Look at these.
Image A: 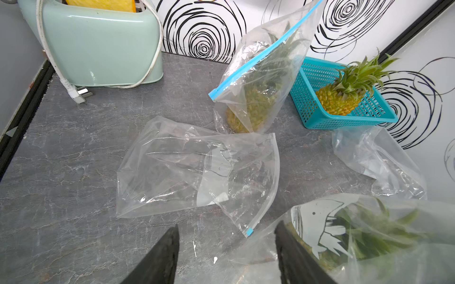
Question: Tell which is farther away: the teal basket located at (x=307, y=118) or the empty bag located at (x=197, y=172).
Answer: the teal basket

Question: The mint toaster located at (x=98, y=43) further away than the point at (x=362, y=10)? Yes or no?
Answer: no

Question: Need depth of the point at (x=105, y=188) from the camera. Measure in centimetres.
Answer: 30.9 cm

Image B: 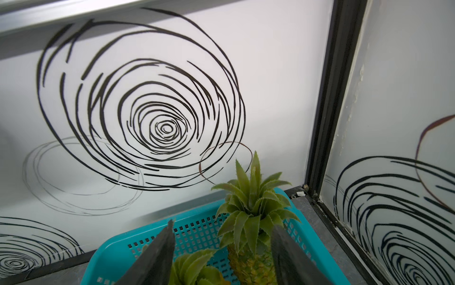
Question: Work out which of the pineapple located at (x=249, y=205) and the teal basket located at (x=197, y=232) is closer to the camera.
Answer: the pineapple

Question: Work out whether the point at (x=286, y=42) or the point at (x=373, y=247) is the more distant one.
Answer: the point at (x=373, y=247)

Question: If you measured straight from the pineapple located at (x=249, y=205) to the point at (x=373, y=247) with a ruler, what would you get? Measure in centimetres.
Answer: 30.7 cm

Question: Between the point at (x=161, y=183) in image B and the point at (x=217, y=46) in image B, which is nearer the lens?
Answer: the point at (x=217, y=46) in image B

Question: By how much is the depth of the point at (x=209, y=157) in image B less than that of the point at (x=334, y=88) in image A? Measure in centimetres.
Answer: 10.2 cm

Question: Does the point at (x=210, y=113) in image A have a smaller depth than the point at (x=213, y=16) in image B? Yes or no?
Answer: no

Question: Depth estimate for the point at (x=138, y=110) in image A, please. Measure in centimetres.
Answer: 40.7 cm

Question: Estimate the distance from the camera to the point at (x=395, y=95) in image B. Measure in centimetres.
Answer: 21.3 cm

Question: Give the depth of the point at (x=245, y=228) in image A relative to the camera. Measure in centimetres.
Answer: 34.3 cm

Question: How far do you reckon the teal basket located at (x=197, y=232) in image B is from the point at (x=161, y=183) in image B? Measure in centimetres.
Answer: 12.4 cm

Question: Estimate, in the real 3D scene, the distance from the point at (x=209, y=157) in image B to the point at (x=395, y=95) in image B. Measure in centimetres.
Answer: 30.5 cm

